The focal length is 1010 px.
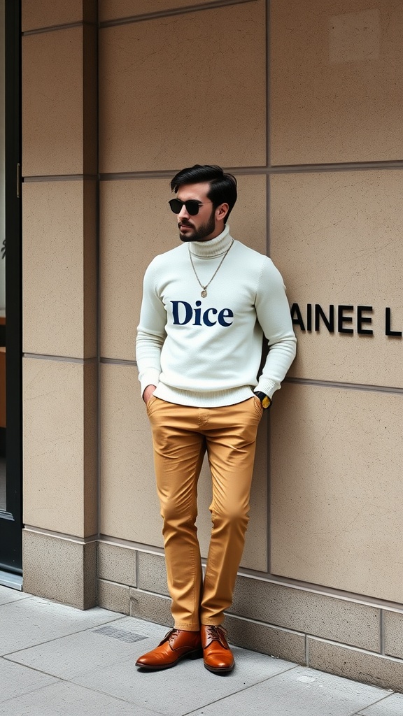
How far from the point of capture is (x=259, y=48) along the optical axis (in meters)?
4.84

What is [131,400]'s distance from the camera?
5551 millimetres

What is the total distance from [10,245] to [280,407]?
7.00 feet

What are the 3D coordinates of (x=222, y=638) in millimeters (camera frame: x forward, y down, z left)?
(4871, 1361, -100)

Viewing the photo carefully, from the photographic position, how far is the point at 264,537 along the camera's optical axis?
502 cm

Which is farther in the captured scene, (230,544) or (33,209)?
(33,209)

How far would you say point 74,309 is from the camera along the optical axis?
5.66 metres

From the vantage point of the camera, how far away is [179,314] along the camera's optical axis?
484cm

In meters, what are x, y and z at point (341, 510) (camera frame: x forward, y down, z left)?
(4.70, 0.71, -0.65)

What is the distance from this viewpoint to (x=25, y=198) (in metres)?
5.89

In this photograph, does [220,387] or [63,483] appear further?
[63,483]

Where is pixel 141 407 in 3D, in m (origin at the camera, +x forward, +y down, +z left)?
(5.50, 0.27, 0.33)

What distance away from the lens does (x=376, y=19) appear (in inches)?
173

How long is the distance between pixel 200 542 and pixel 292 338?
1.27 meters

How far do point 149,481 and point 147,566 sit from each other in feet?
1.53

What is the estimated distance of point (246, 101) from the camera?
4.91 metres

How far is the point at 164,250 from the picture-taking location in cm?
531

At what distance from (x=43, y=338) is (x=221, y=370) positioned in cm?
153

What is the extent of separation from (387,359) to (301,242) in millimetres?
710

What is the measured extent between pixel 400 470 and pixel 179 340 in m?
1.20
